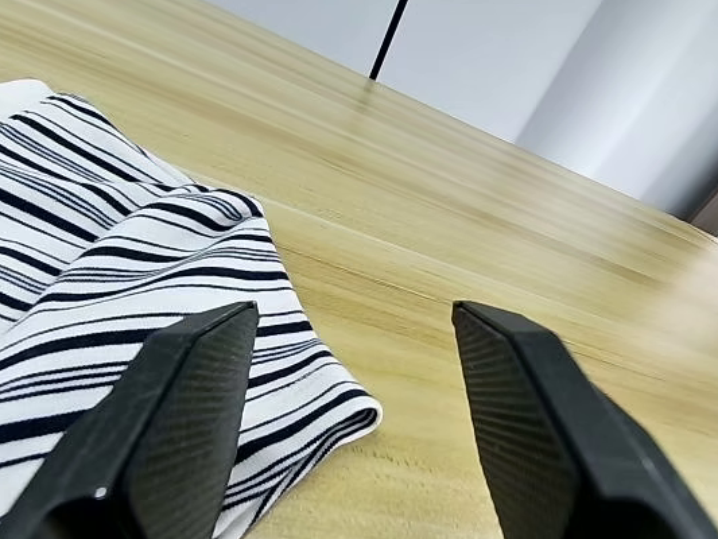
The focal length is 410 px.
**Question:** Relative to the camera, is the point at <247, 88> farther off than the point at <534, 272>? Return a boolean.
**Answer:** true

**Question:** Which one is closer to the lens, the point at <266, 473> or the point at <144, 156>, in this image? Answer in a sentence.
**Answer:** The point at <266, 473> is in front.

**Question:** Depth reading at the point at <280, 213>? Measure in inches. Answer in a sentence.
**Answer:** It's roughly 8.2 inches from the lens.

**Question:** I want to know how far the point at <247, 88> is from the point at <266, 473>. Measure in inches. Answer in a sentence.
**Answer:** They're about 14.5 inches apart.

